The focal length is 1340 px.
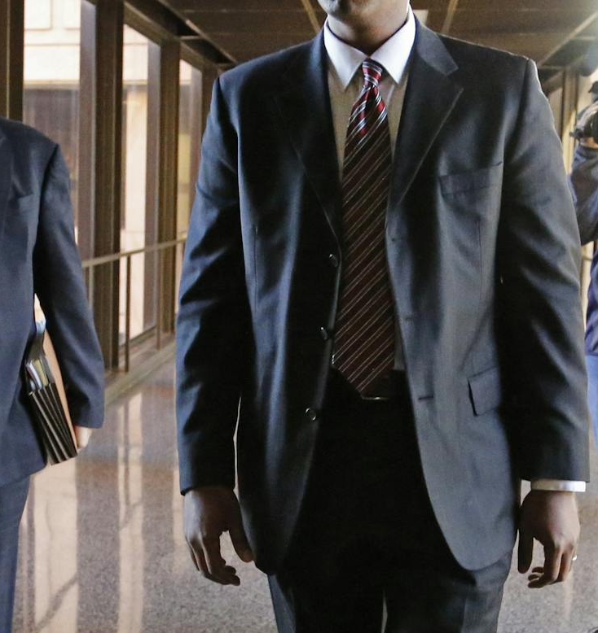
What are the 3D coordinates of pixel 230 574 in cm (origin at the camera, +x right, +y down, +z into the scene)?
(-10, 37, 192)

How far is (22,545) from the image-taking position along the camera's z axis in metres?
4.72

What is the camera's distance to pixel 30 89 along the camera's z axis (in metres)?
7.72

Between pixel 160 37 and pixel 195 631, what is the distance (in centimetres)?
765

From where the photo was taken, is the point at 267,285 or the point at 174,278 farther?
the point at 174,278

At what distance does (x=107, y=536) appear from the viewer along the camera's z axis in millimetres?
4943

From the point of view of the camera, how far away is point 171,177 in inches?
447

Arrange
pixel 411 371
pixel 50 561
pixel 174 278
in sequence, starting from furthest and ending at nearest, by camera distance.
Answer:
pixel 174 278, pixel 50 561, pixel 411 371

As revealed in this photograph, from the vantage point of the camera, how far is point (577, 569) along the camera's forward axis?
469 centimetres

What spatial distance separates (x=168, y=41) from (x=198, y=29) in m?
0.28

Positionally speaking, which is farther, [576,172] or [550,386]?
[576,172]

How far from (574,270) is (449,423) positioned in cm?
29

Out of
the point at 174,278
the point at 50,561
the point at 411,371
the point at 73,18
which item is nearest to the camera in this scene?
the point at 411,371

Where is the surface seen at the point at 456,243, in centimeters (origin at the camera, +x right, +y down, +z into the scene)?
(21, -10, 182)

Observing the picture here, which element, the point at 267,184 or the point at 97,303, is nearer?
the point at 267,184

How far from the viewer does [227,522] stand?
1886 millimetres

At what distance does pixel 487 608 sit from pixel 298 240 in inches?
23.3

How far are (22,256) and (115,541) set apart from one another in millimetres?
2595

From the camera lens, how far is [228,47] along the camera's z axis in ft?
40.7

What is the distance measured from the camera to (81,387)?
2.59 m

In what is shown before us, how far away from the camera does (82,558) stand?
4636 millimetres

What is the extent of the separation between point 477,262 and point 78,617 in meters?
2.49

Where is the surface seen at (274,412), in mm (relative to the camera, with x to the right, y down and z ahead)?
(-34, 133, 1841)
